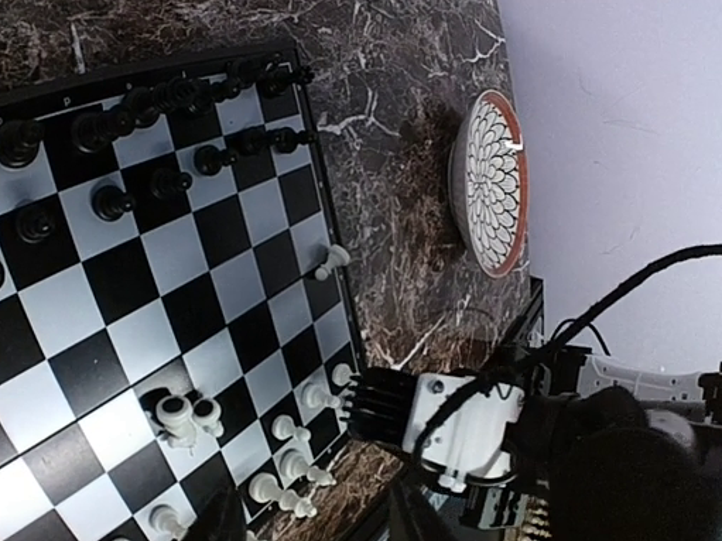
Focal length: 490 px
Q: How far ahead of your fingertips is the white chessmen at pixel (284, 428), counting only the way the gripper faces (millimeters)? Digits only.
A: 153
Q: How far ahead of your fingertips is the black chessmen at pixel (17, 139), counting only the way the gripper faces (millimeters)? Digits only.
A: 96
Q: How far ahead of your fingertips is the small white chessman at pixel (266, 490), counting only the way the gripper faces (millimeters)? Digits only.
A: 125
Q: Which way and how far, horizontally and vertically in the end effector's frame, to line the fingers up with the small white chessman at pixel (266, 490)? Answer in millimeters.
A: left by 27, down by 152
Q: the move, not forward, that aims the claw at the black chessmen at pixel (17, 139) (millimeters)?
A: left by 110, up by 63
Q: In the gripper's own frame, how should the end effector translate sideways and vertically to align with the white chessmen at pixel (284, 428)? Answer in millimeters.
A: left by 16, down by 125
